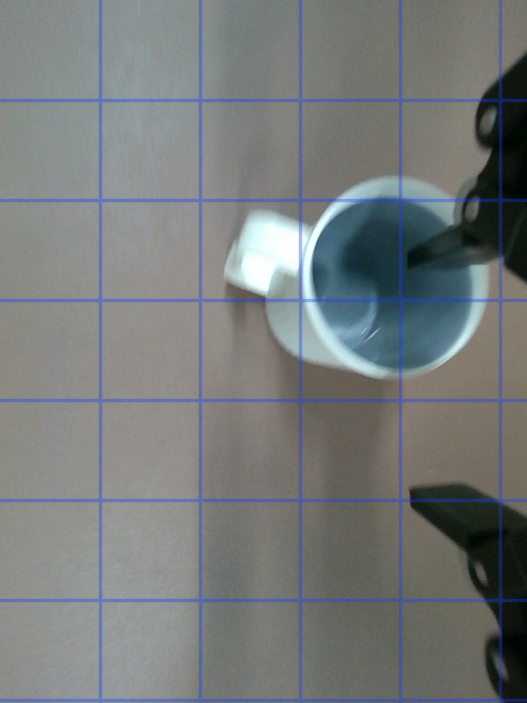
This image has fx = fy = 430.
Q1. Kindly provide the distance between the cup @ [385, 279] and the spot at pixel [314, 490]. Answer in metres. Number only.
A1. 0.137

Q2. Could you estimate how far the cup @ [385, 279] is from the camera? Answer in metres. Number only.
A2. 0.246

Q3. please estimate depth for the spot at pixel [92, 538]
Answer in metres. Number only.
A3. 0.242

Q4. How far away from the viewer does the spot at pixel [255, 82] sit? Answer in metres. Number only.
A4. 0.256

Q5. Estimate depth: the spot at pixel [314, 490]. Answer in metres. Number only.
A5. 0.269

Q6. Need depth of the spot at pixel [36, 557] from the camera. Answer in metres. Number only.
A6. 0.236

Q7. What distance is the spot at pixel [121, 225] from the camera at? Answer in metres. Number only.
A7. 0.242

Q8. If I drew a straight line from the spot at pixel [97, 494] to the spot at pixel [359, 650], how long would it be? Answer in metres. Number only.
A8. 0.199

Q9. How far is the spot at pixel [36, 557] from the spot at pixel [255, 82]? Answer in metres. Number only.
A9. 0.305

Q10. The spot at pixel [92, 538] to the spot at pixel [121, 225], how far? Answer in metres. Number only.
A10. 0.180

